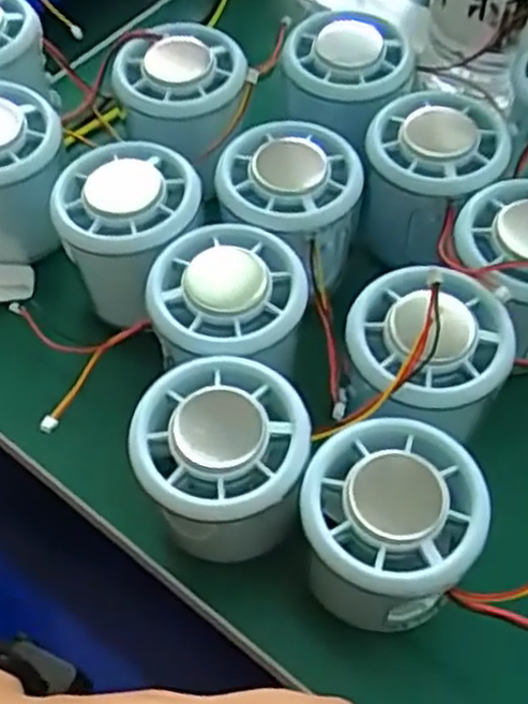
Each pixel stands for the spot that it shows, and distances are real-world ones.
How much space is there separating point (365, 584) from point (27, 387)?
0.171 meters

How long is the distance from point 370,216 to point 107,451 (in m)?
0.147

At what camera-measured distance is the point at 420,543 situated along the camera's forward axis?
234 mm

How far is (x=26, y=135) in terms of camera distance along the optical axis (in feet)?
1.101

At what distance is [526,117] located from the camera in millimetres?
350

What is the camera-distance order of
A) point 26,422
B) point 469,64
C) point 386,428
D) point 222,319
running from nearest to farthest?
point 386,428, point 222,319, point 26,422, point 469,64

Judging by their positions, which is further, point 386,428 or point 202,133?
point 202,133

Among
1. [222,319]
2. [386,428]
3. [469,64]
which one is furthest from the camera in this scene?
[469,64]

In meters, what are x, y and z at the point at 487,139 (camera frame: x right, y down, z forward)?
(0.087, -0.082, 0.317)

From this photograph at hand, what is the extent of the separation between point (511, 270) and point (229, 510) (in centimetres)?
13.1

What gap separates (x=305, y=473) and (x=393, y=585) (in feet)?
0.143

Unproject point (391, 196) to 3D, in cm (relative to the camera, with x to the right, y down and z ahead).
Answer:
(5.1, -6.2, 32.6)

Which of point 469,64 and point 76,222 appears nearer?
point 76,222

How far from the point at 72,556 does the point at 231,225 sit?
28.3 centimetres

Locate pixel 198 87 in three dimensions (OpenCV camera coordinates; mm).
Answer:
(-27, -111, 346)

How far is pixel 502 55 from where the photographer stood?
0.360m

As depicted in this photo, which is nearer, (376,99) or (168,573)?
(168,573)

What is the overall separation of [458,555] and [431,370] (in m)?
0.065

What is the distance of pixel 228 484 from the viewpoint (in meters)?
0.252

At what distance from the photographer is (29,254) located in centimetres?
36.0

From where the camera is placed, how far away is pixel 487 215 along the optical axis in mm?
305

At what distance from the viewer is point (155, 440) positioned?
26.0cm

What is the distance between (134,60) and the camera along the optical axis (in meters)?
0.359
